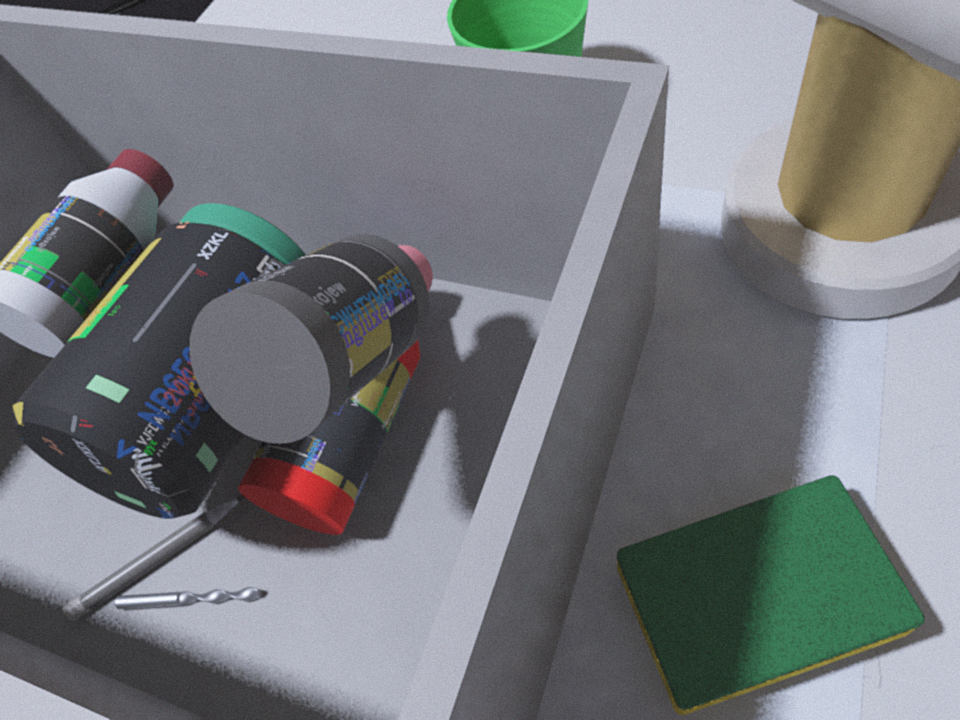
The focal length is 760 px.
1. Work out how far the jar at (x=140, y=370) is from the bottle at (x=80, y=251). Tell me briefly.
Close to 7.8 cm.
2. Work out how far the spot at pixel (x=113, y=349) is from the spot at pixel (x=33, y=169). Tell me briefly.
Close to 23.8 cm.
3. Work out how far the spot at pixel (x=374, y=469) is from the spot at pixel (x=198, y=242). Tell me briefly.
Close to 15.3 cm.
